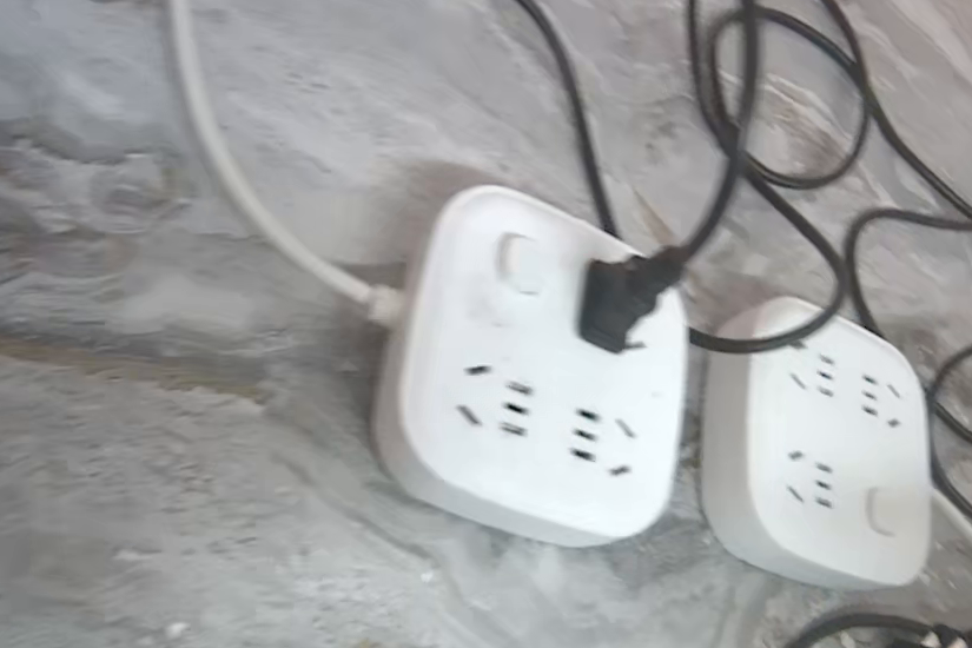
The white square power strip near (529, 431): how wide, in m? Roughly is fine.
0.10 m.
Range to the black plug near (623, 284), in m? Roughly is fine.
0.24 m.
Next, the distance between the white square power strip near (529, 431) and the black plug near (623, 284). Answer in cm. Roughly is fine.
5 cm.
